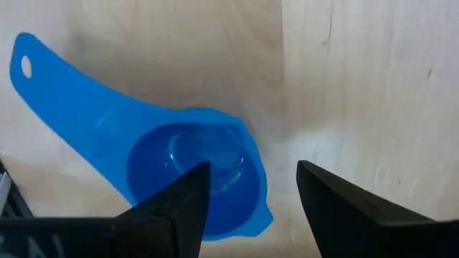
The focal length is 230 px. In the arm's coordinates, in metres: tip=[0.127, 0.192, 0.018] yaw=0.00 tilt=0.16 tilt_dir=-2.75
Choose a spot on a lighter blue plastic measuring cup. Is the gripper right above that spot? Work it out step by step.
Lighter blue plastic measuring cup: pixel (159, 159)
Where the gripper would land: (255, 152)
Offset right in the picture ≈ -0.052 m
Offset up in the picture ≈ -0.005 m
Picture right, in the arm's axes = (cos(yaw), sin(yaw)) = (cos(0.00), sin(0.00)) = (1.000, 0.000)
Picture up, in the arm's axes = (-sin(yaw), cos(yaw)) = (0.000, 1.000)
Move = offset right · picture right + offset up · picture up = -0.052 · (1.000, 0.000) + (-0.005) · (0.000, 1.000) = (-0.052, -0.005) m
New position = tip + move = (0.127, 0.192) + (-0.052, -0.005) = (0.075, 0.187) m
Length of the move = √((-0.052)² + (-0.005)²) = 0.052 m
Lined up (within 0.02 m)? 0.052 ≥ 0.02, so no
